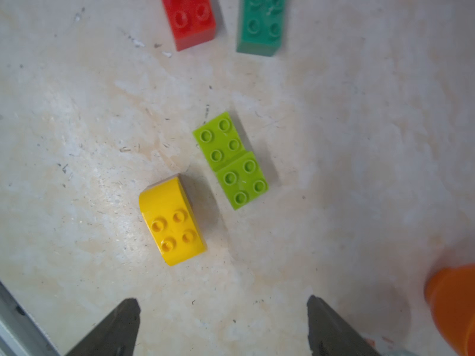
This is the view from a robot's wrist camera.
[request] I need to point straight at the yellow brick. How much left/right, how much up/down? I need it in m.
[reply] Left 0.043m and up 0.006m.
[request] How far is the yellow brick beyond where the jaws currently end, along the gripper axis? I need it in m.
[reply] 0.063m.
